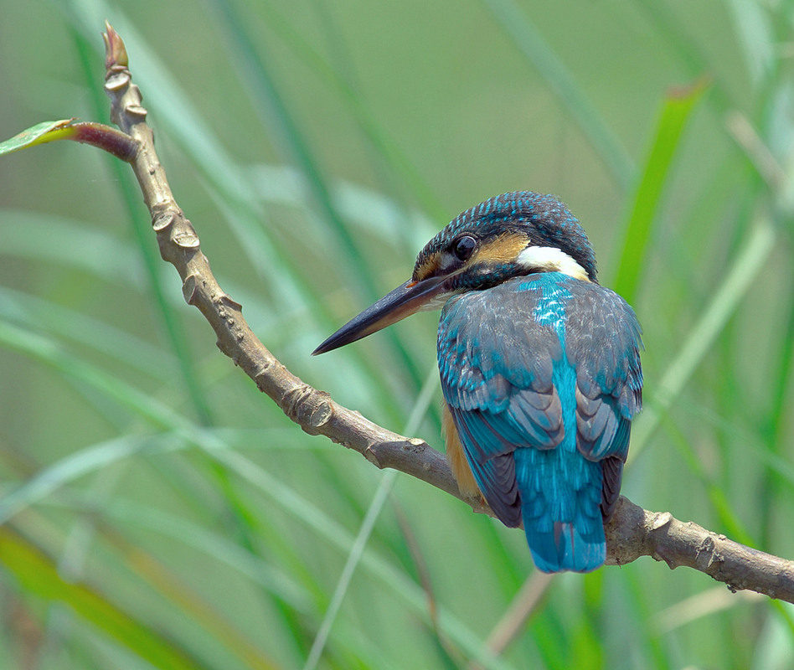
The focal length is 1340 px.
Question: Length of the straight line joining the spot at 600,328 and the spot at 198,152?
1) 14.1 centimetres 2) 6.8 centimetres
Answer: 1)

Question: how far the kingfisher at 525,368 from the spot at 102,1
1) 28.4 centimetres 2) 43.6 centimetres 3) 18.5 centimetres
Answer: 3)

Question: What's the camera's distance to the kingfisher?
1) 75.7 centimetres 2) 39.1 centimetres 3) 20.2 centimetres 4) 146.7 centimetres
Answer: 2)

Question: Judge whether the spot at 198,152 lies more than 28 centimetres away from the camera.
1) No 2) Yes
Answer: 2)

